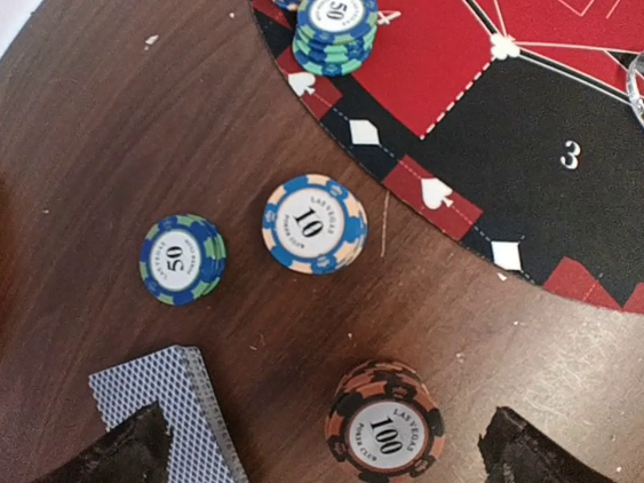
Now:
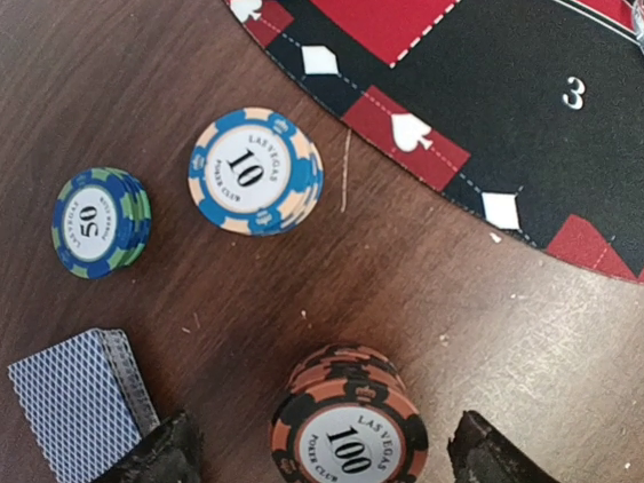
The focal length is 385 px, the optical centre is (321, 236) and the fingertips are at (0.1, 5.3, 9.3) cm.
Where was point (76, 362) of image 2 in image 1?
[157, 372]
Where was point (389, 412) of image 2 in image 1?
[416, 406]
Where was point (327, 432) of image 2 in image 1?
[370, 421]
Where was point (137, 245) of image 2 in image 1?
[215, 279]
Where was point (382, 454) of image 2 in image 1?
[410, 439]
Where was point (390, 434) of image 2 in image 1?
[417, 423]
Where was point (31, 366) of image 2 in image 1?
[112, 376]
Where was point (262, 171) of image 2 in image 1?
[322, 225]
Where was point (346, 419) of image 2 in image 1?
[384, 411]
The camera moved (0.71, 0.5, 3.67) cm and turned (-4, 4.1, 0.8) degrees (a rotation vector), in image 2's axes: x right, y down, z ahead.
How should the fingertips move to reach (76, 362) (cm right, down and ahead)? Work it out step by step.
Same point in image 1: (157, 372)
Lens distortion: too large to triangulate
Depth ≈ 12.1 cm
Right of the camera ≈ -9.4 cm
Down from the camera ≈ 4.8 cm
From the fingertips = (right, down, depth) - fingertips = (-9.4, 4.8, 12.1) - (0.1, 5.3, 9.3) = (-9.5, -0.5, 2.8) cm
Between the fingers? no
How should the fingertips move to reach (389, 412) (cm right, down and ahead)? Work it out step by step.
Same point in image 1: (416, 406)
Lens distortion: too large to triangulate
Depth ≈ 8.6 cm
Right of the camera ≈ 1.6 cm
Down from the camera ≈ 4.3 cm
From the fingertips = (right, down, depth) - fingertips = (1.6, 4.3, 8.6) - (0.1, 5.3, 9.3) = (1.5, -1.0, -0.7) cm
Between the fingers? maybe
